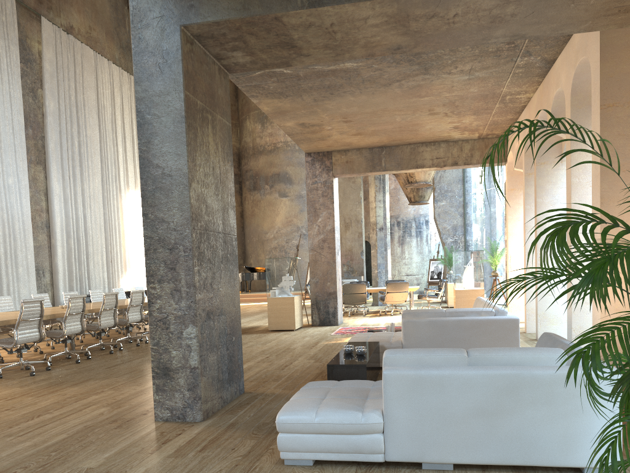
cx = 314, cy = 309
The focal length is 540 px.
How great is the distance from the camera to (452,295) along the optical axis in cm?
1591

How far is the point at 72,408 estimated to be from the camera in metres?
5.30

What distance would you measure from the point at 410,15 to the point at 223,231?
97.0 inches

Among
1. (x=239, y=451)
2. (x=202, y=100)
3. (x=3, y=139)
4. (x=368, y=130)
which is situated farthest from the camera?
(x=3, y=139)

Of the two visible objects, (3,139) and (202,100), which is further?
(3,139)

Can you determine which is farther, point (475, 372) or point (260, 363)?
point (260, 363)

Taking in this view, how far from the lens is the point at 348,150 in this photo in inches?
464

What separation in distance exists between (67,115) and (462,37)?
48.3 feet

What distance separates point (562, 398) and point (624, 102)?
3.78 m

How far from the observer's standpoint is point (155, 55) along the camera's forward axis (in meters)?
4.43

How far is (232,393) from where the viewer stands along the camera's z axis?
5349mm

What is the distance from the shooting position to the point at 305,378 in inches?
248

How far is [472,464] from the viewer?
3374mm

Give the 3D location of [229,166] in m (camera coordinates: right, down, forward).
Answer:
(-0.85, -1.43, 5.42)

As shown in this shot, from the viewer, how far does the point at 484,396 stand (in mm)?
3205

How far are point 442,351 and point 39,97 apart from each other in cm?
1591

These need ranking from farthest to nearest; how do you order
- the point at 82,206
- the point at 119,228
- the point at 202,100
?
the point at 119,228
the point at 82,206
the point at 202,100

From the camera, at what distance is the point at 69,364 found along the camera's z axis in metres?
8.02

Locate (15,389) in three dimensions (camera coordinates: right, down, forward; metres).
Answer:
(-3.51, 0.93, 6.33)

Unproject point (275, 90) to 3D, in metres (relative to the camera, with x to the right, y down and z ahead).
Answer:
(-0.56, -3.15, 7.77)

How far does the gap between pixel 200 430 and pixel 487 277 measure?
41168 millimetres

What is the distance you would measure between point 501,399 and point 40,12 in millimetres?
17565

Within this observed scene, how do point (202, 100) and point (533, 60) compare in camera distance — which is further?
point (533, 60)
